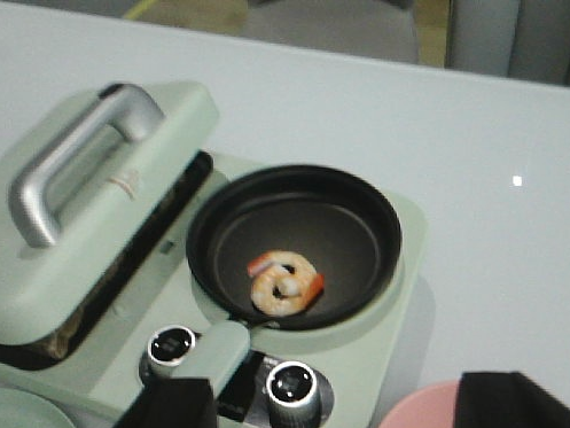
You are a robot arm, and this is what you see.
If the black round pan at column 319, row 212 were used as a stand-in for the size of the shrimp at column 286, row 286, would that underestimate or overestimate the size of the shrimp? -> overestimate
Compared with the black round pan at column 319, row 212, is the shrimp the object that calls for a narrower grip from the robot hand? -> yes
